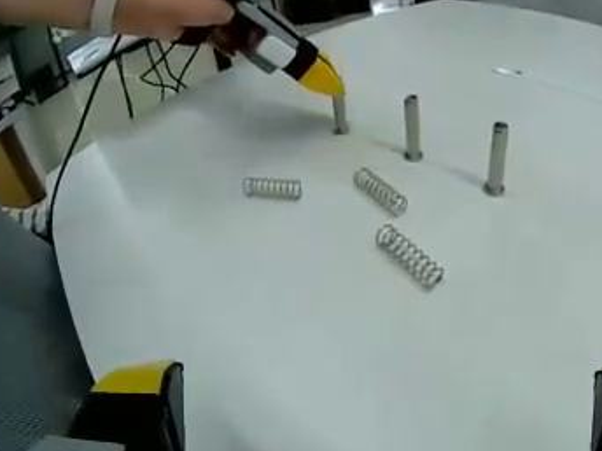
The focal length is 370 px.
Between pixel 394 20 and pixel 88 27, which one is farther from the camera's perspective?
pixel 394 20

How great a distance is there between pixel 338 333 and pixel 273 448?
7.4 cm

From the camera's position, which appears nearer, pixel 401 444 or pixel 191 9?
pixel 401 444

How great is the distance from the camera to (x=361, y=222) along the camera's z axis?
10.39 inches

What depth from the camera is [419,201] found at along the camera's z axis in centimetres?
26.6

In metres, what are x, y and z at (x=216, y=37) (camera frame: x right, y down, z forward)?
(-0.085, -0.168, 0.304)

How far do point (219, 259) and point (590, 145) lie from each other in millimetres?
351

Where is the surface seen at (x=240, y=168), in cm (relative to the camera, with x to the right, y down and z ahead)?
(-6.0, -5.5, 36.0)

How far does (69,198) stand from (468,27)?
2.593 feet

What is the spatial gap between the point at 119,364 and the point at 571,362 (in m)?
0.270

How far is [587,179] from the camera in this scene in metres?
0.240

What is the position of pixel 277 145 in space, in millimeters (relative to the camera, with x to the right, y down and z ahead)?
(-26, -81, 378)

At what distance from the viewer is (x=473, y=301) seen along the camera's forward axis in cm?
19.2

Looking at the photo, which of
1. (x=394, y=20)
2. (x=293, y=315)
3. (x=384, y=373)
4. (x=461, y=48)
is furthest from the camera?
(x=394, y=20)

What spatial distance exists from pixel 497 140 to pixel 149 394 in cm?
24.8

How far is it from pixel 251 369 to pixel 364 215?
13.7 cm

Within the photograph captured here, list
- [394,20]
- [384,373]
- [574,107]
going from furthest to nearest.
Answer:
[394,20] > [574,107] > [384,373]

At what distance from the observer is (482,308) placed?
0.615 feet

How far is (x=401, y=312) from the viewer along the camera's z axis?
0.201 meters

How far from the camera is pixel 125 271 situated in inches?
11.15

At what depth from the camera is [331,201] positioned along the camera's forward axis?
28.9 centimetres

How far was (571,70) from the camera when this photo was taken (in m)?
0.415

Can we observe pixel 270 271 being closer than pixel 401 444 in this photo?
No
